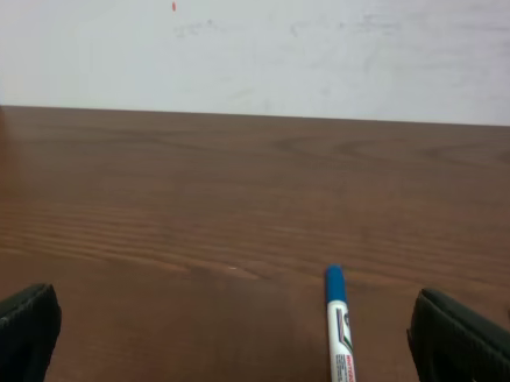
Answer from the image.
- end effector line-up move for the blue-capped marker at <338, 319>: Right by 7.6 centimetres; down by 13.7 centimetres
